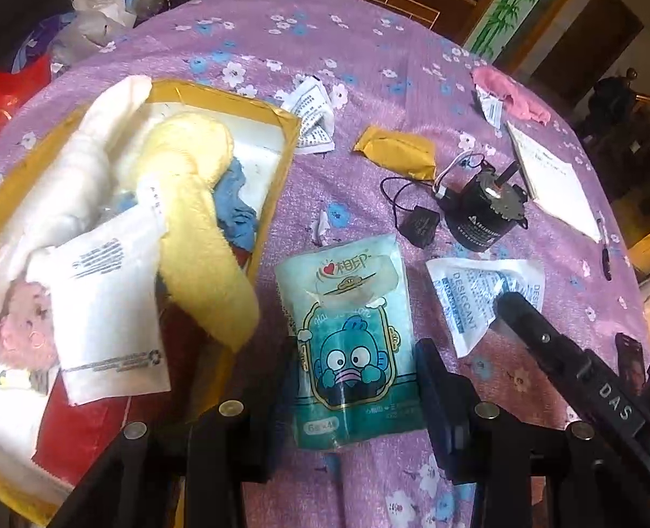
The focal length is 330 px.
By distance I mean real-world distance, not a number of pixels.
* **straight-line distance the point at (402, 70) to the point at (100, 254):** 477 millimeters
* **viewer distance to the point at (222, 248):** 135 millimeters
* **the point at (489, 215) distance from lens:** 253 millimeters
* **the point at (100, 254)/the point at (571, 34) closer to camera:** the point at (100, 254)
